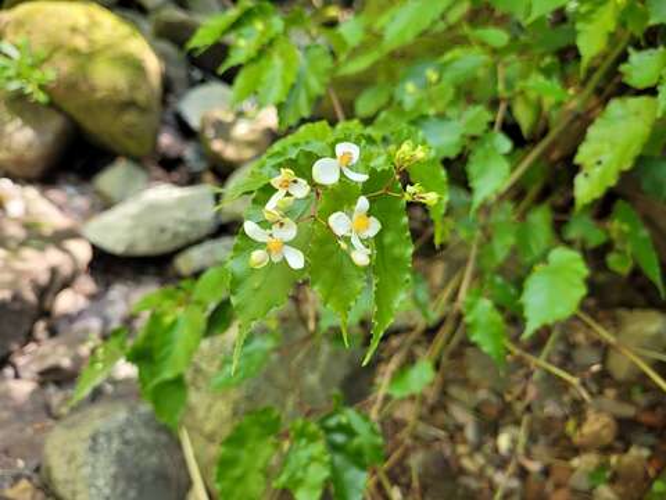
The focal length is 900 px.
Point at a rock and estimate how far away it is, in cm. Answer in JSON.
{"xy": [261, 388], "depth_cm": 79.0}
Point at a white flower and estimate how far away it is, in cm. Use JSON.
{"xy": [357, 229], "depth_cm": 41.1}
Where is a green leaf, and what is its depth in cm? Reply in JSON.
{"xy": [389, 259], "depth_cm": 41.5}
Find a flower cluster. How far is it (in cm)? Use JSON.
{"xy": [335, 221], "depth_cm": 40.5}
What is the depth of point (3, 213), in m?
1.029
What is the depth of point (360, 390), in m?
0.839
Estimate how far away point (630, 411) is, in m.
0.769
